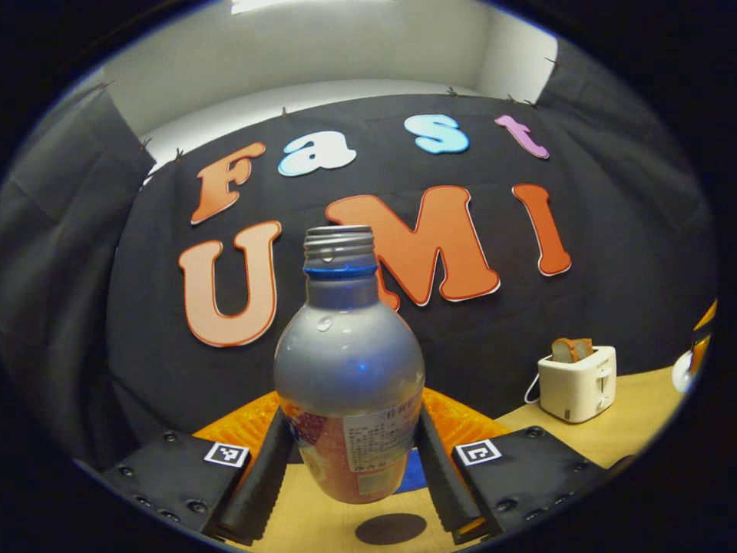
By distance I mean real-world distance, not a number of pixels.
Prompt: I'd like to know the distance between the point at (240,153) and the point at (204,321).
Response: 61.2 cm.

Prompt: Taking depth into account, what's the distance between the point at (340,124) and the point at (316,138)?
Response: 10.6 cm.

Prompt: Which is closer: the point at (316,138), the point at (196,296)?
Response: The point at (196,296).

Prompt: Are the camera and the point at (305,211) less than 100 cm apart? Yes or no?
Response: Yes.

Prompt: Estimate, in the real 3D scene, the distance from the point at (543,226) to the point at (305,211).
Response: 63.8 cm.

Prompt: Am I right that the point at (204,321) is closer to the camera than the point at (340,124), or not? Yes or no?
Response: Yes.

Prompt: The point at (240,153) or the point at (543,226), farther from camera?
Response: The point at (240,153).

